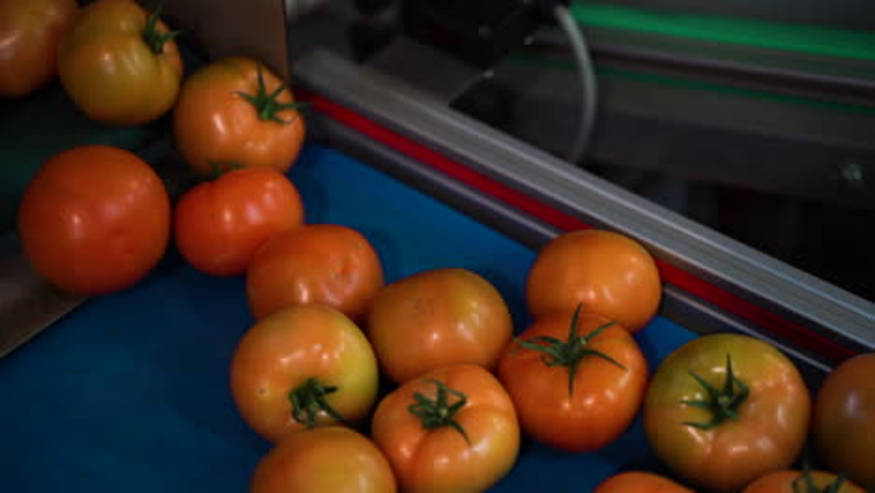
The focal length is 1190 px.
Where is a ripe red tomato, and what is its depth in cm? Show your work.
Location: (94, 219)
Opposite edges: (25, 253), (163, 187)
Span in pixels = √((163 − 25)² + (253 − 187)²) = 153 px
Physical span ≈ 7.7 cm
Depth = focal length × physical span ÷ span in pixels = 1190 × 7.7 ÷ 153 = 59.9 cm
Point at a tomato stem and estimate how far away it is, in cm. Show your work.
Location: (569, 348)
Opposite edges: (516, 342), (625, 366)
Span in pixels = √((625 − 516)² + (366 − 342)²) = 112 px
Physical span ≈ 5.1 cm
Depth = focal length × physical span ÷ span in pixels = 1190 × 5.1 ÷ 112 = 54.2 cm
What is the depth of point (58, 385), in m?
0.60
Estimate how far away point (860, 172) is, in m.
0.88
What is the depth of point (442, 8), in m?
0.83
